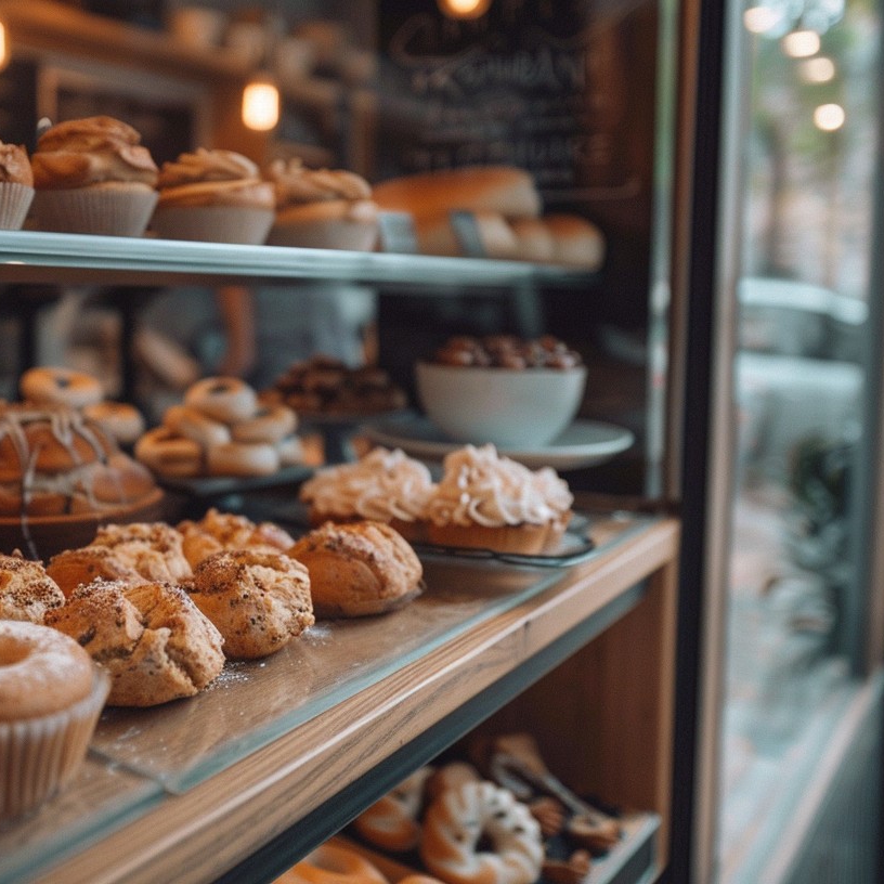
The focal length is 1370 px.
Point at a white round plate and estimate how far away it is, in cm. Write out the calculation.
Position in the image: (556, 453)
Edges: (363, 431), (628, 447)
Span in pixels = sqrt((628 - 363)^2 + (447 - 431)^2) = 265 px
Actual span ≈ 18.8 cm
Depth = focal length * actual span / span in pixels = 1370 * 18.8 / 265 = 97.2 cm
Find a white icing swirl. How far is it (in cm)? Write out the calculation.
Position in the image: (495, 491)
Edges: (433, 490), (571, 494)
Span in pixels = sqrt((571 - 433)^2 + (494 - 490)^2) = 138 px
Actual span ≈ 8.0 cm
Depth = focal length * actual span / span in pixels = 1370 * 8.0 / 138 = 79.4 cm
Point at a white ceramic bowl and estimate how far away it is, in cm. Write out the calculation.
Position in the image: (501, 403)
Edges: (419, 400), (579, 404)
Span in pixels = sqrt((579 - 419)^2 + (404 - 400)^2) = 160 px
Actual span ≈ 11.2 cm
Depth = focal length * actual span / span in pixels = 1370 * 11.2 / 160 = 95.9 cm
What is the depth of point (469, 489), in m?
0.798
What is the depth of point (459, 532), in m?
0.787
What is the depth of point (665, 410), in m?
0.988
